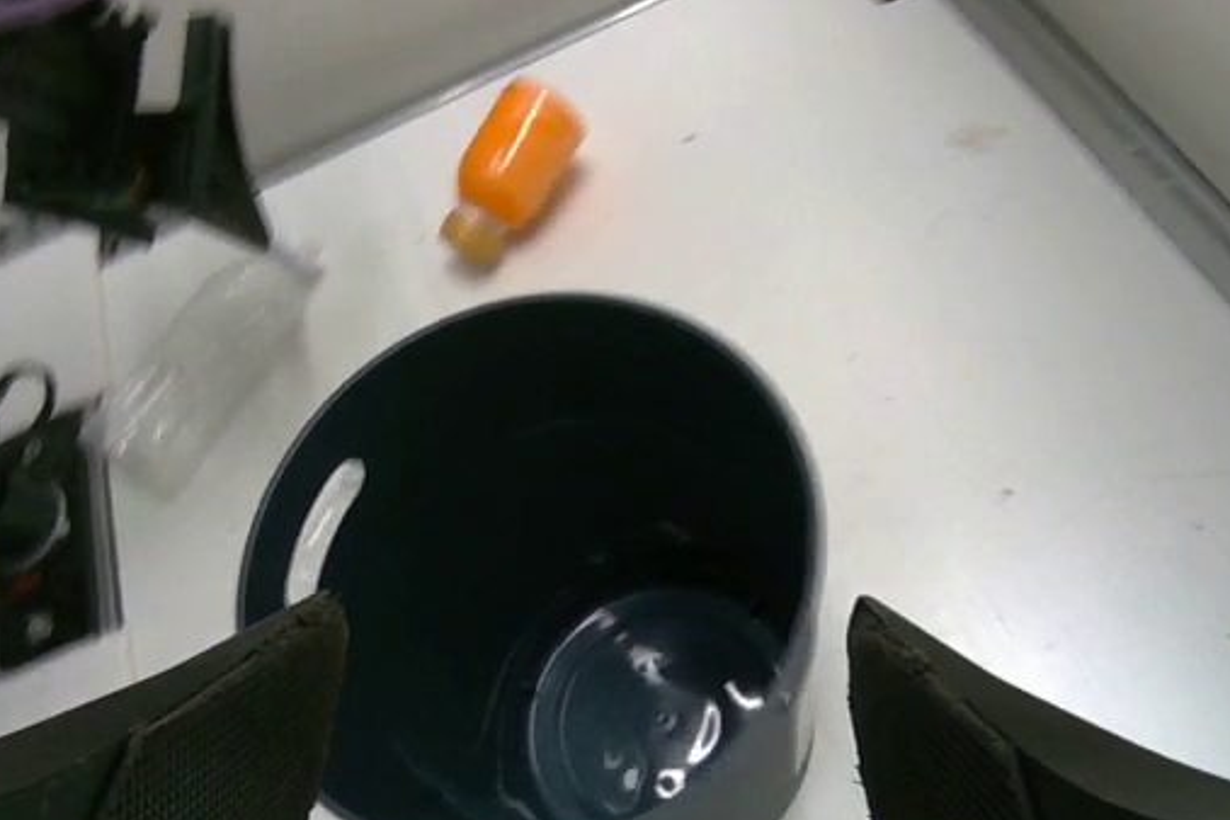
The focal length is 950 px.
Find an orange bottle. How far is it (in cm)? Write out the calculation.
Location: (517, 158)
Endpoints: (462, 254), (556, 92)
Span in the image = sqrt((556 - 462)^2 + (254 - 92)^2) = 187 px
True span: about 12.4 cm
Distance = focal length * true span / span in the image = 950 * 12.4 / 187 = 63.0 cm
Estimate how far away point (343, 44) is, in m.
0.78
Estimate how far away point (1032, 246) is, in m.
0.59
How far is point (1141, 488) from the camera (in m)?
0.51
